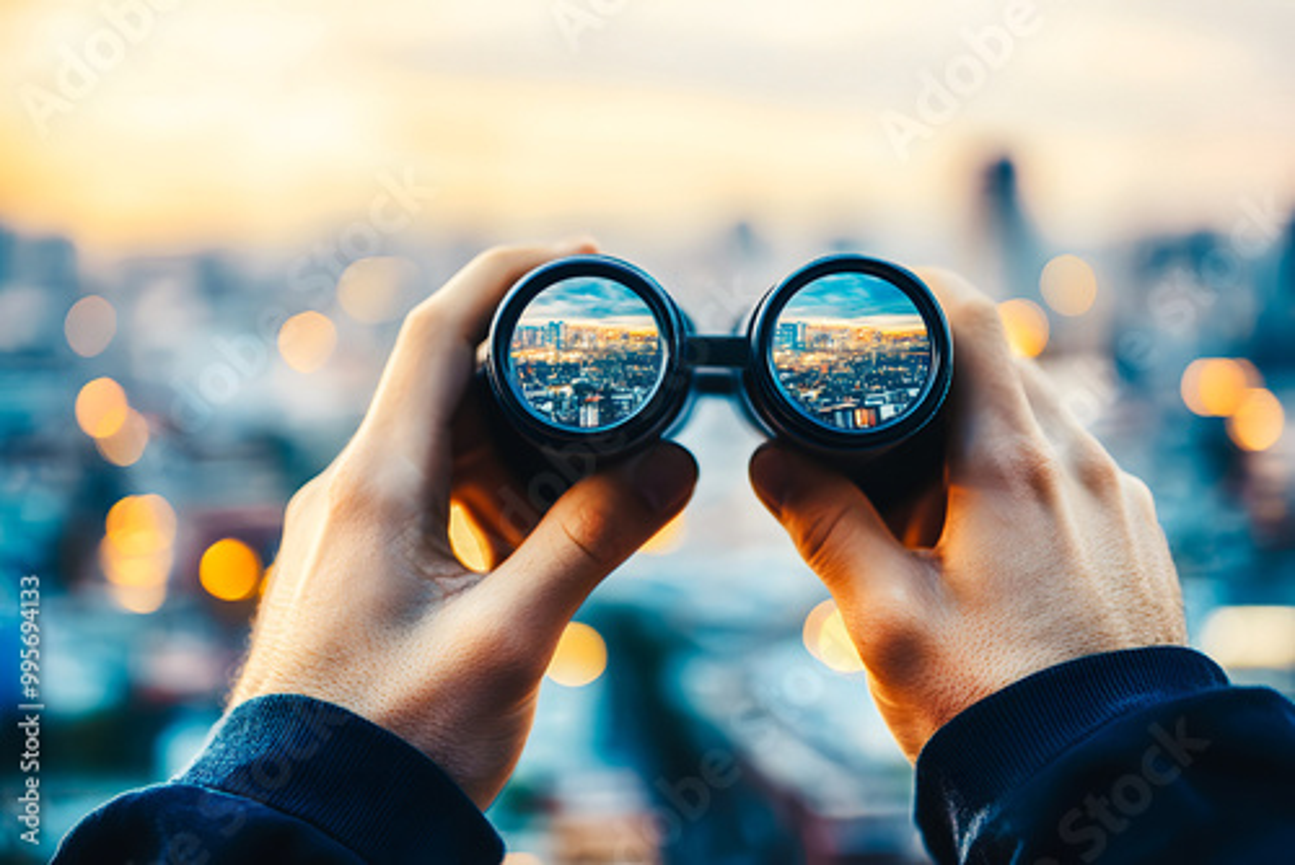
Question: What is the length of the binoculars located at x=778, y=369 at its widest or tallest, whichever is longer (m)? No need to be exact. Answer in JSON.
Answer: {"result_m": 0.14}

